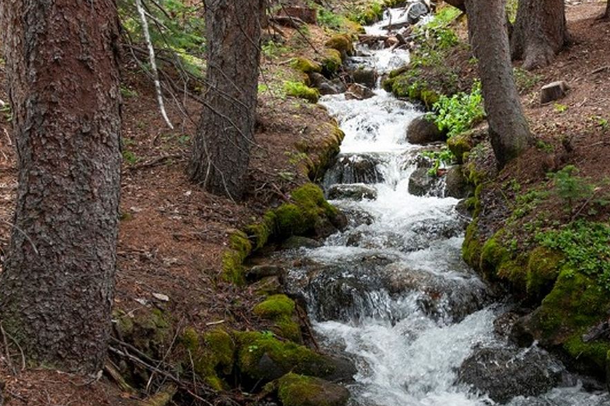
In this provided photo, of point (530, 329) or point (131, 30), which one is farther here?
point (131, 30)

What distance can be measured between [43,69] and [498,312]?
16.3 feet

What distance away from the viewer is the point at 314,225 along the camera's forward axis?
9.29 meters

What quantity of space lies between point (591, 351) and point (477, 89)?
289 inches

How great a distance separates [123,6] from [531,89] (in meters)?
7.01

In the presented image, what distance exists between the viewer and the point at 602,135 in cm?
884

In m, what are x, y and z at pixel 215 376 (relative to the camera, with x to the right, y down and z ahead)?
(-0.74, 1.47, 5.89)

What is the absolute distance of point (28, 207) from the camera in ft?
14.6

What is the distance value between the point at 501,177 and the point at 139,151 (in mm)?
4917

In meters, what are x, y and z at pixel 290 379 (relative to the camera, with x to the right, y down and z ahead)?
(-0.11, 1.52, 5.91)

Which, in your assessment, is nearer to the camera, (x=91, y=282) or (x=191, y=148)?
(x=91, y=282)

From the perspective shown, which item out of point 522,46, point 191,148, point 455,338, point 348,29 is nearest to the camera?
point 455,338

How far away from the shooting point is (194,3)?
1652 centimetres

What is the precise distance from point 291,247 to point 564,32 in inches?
316

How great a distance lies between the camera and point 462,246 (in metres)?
8.59

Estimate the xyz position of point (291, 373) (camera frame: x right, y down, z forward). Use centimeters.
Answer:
(-11, 150, 601)

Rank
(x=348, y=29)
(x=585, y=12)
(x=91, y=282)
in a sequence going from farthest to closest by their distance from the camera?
(x=348, y=29)
(x=585, y=12)
(x=91, y=282)

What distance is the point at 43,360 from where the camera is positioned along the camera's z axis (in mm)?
4550

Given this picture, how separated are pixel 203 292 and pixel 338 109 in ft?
28.5

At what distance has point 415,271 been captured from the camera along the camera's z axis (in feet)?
26.4

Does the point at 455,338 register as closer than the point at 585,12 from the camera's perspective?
Yes

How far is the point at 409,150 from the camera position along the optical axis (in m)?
12.1

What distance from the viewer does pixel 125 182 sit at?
352 inches
